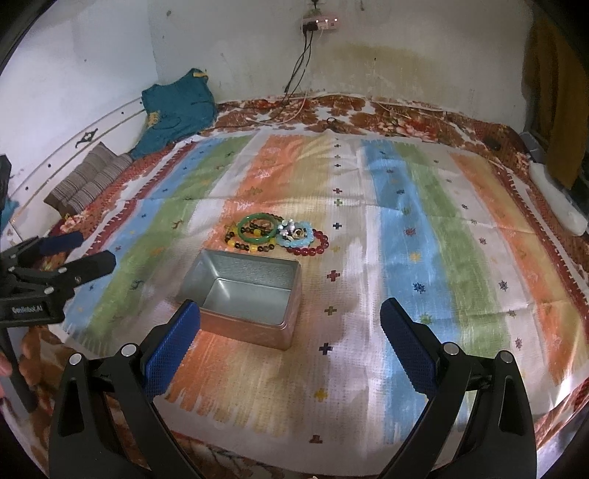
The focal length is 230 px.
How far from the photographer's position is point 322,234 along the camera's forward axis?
39.0 cm

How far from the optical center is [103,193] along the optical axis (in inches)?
23.21

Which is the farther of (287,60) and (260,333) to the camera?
(287,60)

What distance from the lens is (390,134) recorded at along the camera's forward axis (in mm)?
718

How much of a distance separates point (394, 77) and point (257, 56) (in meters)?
0.66

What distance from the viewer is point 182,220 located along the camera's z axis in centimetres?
44.0

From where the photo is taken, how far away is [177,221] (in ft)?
1.44

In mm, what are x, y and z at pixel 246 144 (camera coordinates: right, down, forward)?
(-158, -319, 686)

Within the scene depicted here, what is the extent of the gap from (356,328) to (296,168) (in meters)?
0.42

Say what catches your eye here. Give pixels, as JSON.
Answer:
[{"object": "green bangle", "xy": [256, 229]}, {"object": "dark red bead bracelet", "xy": [312, 245]}]

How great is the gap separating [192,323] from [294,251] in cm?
27.9

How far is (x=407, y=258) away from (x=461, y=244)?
138mm

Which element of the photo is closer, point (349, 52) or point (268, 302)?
point (268, 302)

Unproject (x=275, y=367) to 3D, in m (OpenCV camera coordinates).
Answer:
(-0.022, 0.148, 0.237)

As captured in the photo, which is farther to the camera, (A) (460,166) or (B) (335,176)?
(A) (460,166)

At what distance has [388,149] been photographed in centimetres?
62.2

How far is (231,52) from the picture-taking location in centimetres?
81.8

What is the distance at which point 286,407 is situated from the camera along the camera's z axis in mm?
196
